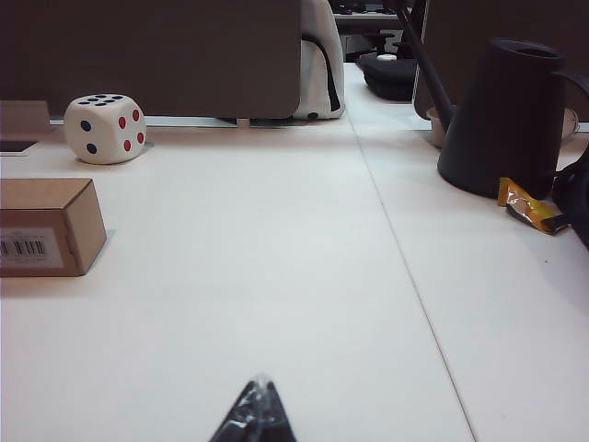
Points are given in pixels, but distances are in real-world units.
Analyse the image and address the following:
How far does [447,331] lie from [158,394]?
21.1cm

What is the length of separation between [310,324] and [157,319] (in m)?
0.12

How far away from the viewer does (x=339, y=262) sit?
39.6 centimetres

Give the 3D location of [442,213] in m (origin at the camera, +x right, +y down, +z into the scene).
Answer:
(0.166, -0.008, 0.488)

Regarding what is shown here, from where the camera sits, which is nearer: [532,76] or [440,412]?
[440,412]

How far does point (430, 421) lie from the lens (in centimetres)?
25.4

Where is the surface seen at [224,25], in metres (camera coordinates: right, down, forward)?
(-0.119, -0.306, 0.662)

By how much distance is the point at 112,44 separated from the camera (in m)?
0.68

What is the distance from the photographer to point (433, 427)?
25.0cm

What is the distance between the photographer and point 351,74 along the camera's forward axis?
1214 mm

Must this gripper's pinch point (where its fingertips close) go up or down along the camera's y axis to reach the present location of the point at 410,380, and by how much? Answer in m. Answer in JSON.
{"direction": "down", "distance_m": 0.070}

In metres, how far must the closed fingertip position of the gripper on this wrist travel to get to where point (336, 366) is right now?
0.21

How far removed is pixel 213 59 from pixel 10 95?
35.6 cm

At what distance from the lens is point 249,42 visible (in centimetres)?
67.6

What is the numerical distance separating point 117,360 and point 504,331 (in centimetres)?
28.4

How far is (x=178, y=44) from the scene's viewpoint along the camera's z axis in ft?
2.22

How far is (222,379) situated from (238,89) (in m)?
0.55

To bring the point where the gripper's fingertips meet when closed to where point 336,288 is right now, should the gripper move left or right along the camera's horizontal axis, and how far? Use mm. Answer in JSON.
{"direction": "right", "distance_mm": 41}

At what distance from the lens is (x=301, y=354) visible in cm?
29.8

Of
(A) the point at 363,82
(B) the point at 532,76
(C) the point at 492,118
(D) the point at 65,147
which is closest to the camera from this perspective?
(B) the point at 532,76

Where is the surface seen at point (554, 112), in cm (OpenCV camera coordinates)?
(29.2, -12.3, 48.2)

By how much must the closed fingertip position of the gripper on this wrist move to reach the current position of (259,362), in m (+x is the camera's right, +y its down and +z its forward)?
(-0.019, 0.062, 0.195)

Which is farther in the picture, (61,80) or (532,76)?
(61,80)

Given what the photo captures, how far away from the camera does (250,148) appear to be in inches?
26.07

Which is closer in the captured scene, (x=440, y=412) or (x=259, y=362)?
(x=440, y=412)

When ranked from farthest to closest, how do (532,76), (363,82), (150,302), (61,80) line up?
(363,82) > (61,80) > (532,76) > (150,302)

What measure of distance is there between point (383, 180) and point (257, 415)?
498 millimetres
